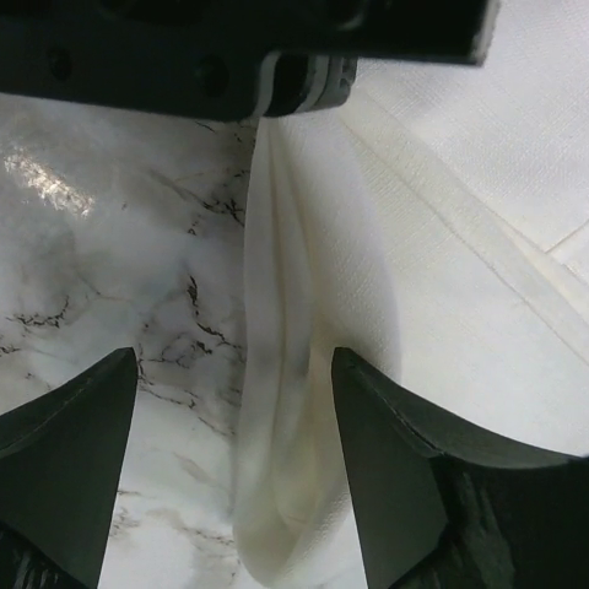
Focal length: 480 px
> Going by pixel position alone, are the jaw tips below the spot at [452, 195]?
Yes.
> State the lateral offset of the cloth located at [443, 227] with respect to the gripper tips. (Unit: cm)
Right by 6.9cm.
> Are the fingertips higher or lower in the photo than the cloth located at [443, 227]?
Lower.
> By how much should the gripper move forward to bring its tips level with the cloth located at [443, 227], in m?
0.038m.
